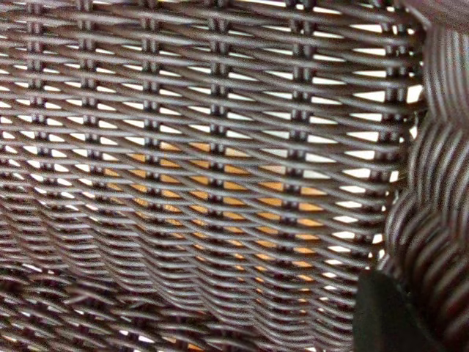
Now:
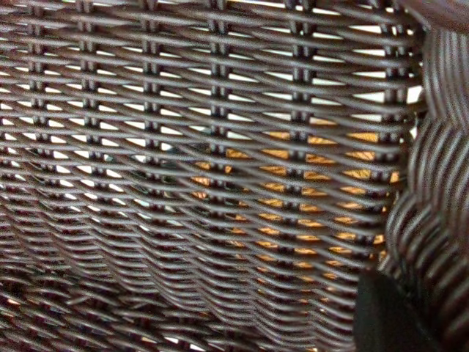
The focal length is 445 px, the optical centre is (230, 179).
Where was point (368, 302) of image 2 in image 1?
on the gripper
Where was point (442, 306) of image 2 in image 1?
on the gripper
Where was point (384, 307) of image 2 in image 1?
on the gripper
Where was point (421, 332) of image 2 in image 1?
on the gripper
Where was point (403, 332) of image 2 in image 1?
on the gripper
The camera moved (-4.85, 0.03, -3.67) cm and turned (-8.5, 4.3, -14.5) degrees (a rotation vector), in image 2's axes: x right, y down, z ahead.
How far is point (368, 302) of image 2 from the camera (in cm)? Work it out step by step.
Same point in image 1: it moves with the camera, so can't triangulate
Depth ≈ 10.8 cm
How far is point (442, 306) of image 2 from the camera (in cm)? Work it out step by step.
Same point in image 1: it moves with the camera, so can't triangulate
Depth ≈ 11.4 cm
